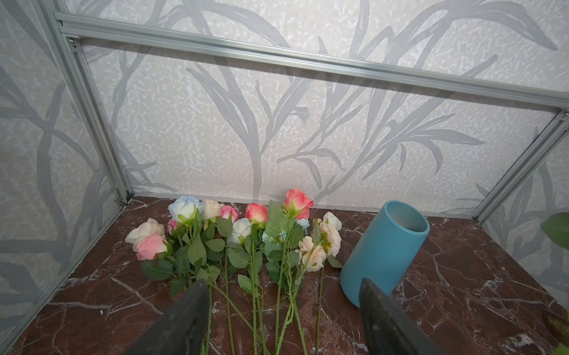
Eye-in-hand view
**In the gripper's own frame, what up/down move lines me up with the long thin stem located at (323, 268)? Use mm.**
In the end effector's frame, the vertical correction needed to align with the long thin stem located at (323, 268) is 305 millimetres down.

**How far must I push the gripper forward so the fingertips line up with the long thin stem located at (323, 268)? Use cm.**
Roughly 26.9 centimetres.

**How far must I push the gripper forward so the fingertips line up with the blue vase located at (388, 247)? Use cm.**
Roughly 18.0 centimetres.

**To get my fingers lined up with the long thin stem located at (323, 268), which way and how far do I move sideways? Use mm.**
Maybe 98 millimetres to the right.

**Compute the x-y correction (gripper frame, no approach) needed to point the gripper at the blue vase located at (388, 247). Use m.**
The alignment correction needed for the blue vase located at (388, 247) in gripper coordinates is 0.175 metres to the right and 0.156 metres down.

